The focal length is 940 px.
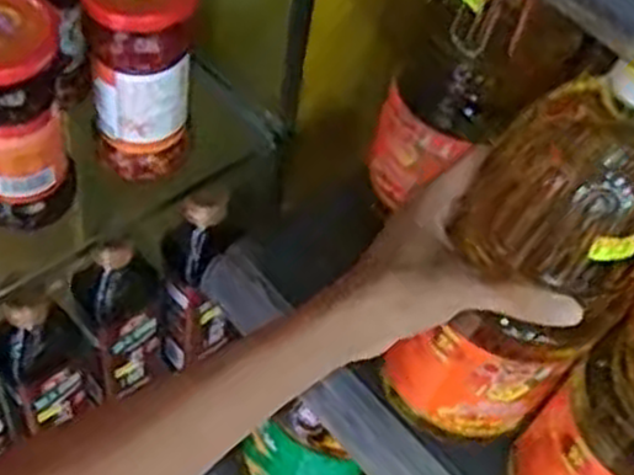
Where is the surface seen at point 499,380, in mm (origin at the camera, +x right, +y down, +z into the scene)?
(102, 82, 550)

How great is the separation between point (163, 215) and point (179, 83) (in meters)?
0.191

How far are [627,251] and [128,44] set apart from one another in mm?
272

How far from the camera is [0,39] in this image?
0.468 m

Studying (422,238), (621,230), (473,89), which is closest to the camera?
(621,230)

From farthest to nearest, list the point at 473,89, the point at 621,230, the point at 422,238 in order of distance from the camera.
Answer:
the point at 473,89, the point at 422,238, the point at 621,230

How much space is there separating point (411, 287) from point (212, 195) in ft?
0.813

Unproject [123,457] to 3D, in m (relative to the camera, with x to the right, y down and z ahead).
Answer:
(-0.089, 0.102, 0.423)

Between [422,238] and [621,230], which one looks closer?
[621,230]

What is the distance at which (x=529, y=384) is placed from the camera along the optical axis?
0.547 metres

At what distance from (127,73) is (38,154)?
0.219 feet

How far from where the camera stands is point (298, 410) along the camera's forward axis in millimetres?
777

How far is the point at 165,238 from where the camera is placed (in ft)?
2.364

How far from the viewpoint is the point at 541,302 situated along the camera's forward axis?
489 mm

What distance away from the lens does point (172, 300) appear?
0.743m

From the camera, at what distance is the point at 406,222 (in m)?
0.511

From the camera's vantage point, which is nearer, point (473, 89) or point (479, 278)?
point (479, 278)

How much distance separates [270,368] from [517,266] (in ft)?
0.435

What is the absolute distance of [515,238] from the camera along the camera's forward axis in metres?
0.484

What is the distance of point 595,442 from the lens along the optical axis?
0.533 meters

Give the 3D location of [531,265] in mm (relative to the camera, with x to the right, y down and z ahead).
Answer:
(103, 15, 484)

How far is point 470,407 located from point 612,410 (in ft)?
0.277
